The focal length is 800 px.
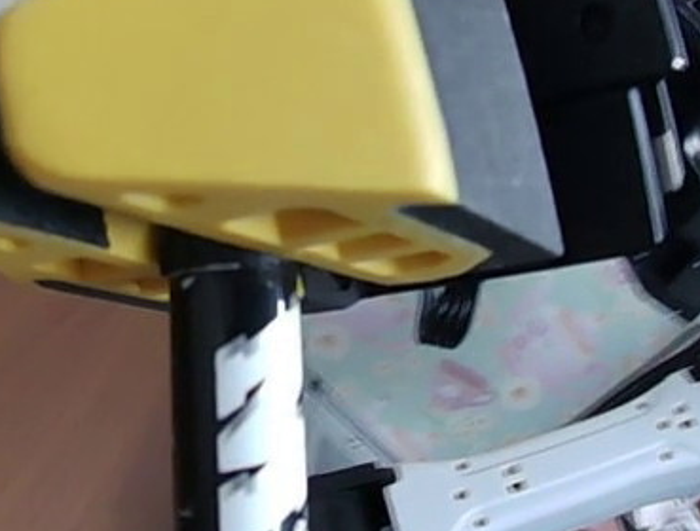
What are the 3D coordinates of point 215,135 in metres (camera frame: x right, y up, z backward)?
(-0.011, 0.011, -0.064)

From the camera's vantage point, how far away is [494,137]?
8.3 cm

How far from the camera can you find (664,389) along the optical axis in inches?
16.94

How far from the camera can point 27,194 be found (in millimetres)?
74

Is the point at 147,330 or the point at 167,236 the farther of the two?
the point at 147,330

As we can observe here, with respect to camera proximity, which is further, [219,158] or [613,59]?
[613,59]

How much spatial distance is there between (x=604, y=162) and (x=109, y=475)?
42.5 cm

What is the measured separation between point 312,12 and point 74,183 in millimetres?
25

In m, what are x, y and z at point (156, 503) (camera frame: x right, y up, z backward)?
(-0.120, -0.153, -0.484)

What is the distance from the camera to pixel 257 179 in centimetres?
6.5

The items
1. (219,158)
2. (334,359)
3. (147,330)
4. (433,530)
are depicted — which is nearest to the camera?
(219,158)

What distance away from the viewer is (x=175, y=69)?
63 mm

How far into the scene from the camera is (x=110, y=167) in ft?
0.205

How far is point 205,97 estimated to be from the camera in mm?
64

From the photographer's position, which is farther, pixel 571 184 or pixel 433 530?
pixel 433 530

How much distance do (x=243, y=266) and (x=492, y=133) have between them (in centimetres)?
3.0

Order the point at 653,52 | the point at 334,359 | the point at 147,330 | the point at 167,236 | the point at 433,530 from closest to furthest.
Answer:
the point at 167,236, the point at 653,52, the point at 433,530, the point at 147,330, the point at 334,359

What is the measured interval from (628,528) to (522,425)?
0.296m

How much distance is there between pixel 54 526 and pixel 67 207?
0.387 m

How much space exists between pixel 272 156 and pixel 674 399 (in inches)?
16.30

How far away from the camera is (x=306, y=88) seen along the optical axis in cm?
6.6

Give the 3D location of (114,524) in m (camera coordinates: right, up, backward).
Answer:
(-0.137, -0.156, -0.445)

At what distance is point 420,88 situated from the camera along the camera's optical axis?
0.228 feet
